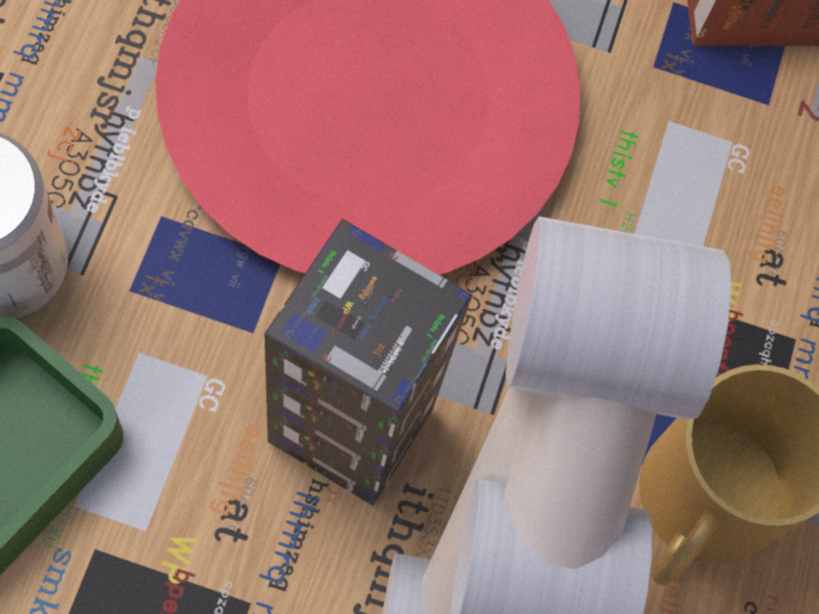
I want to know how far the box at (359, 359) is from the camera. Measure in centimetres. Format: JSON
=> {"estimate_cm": 69.9}
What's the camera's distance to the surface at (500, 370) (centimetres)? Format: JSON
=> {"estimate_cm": 91.2}
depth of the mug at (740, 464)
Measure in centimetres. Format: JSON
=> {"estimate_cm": 90.0}
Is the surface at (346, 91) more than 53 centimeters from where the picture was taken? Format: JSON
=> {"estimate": true}
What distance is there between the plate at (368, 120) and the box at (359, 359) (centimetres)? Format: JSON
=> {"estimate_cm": 29.3}
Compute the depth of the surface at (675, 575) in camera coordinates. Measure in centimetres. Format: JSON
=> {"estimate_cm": 80.3}
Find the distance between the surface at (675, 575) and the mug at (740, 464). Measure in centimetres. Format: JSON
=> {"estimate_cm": 12.2}
